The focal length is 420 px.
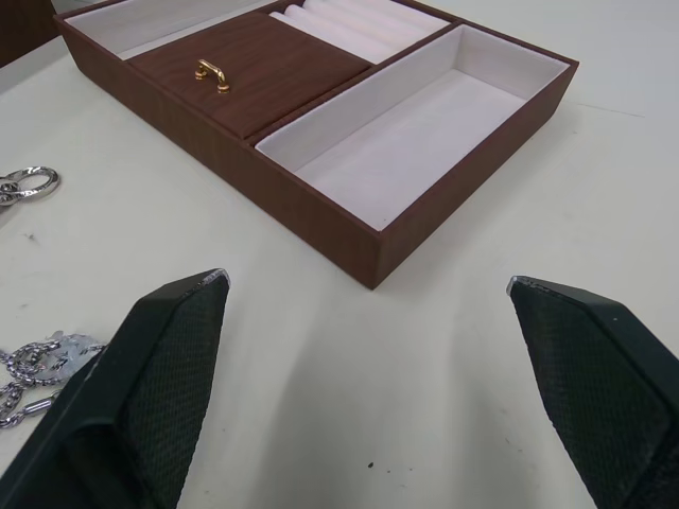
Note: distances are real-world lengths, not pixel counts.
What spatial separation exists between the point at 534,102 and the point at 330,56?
9.3 centimetres

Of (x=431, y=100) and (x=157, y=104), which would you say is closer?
(x=157, y=104)

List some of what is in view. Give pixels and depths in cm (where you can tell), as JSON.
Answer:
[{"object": "chain", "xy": [27, 362]}, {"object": "tray", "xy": [319, 106], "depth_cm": 16.7}]

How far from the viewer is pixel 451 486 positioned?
10.7 cm

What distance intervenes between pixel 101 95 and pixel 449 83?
189 mm

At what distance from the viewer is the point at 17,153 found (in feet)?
0.605

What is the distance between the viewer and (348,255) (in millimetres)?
141

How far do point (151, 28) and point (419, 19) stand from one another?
0.154 meters

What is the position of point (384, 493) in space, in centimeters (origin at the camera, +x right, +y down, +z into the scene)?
(1.2, 6.2, 10.6)

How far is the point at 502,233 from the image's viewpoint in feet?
0.540

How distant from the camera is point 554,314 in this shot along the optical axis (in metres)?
0.084

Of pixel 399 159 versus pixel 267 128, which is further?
pixel 399 159

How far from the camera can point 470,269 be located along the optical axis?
0.501 feet

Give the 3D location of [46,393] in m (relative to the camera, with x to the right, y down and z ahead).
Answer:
(-0.084, 0.040, 0.118)

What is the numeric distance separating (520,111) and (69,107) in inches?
8.53

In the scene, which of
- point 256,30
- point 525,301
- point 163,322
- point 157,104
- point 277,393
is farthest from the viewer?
point 256,30

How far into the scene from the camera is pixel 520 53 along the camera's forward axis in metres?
0.210

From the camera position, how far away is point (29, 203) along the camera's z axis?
0.542 ft
